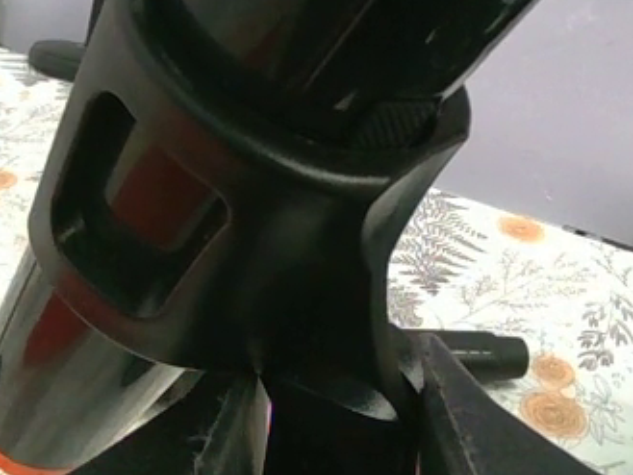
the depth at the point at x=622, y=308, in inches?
Roughly 22 in from the viewpoint.
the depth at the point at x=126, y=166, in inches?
Roughly 4 in from the viewpoint.
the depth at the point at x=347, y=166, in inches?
Roughly 4 in from the viewpoint.
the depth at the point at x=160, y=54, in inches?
Roughly 4 in from the viewpoint.
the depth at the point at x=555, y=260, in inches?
Roughly 24 in from the viewpoint.
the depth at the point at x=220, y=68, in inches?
Roughly 4 in from the viewpoint.
